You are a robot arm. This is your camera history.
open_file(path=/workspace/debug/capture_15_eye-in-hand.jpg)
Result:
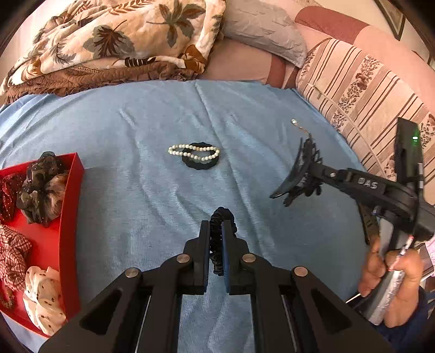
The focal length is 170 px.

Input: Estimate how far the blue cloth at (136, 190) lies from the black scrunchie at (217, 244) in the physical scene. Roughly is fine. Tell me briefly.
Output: It's about 5 in.
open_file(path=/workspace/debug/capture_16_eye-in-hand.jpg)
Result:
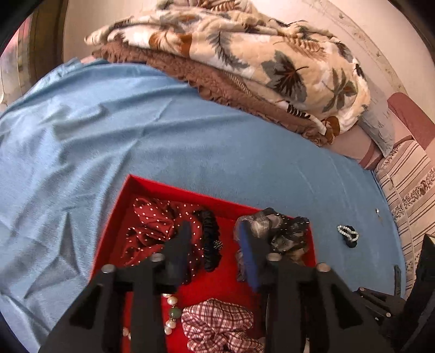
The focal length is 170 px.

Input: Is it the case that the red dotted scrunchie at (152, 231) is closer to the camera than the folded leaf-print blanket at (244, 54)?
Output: yes
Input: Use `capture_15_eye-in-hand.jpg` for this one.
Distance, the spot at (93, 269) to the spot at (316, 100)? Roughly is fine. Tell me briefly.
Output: It's about 29 in.
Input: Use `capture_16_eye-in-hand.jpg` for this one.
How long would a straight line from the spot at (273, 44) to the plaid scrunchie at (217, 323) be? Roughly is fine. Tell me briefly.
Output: Close to 20 in.
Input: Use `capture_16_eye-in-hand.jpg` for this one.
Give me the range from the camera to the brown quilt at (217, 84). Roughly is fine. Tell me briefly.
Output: The brown quilt at (217, 84) sits about 14 in away.
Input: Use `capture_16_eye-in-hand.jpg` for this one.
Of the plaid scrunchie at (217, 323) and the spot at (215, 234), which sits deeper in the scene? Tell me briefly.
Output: The spot at (215, 234) is deeper.
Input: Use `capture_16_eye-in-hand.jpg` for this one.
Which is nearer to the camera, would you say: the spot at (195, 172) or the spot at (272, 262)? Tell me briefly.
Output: Going with the spot at (272, 262).
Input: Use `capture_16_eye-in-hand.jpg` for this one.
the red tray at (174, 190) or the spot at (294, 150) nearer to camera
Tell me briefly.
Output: The red tray at (174, 190) sits closer.
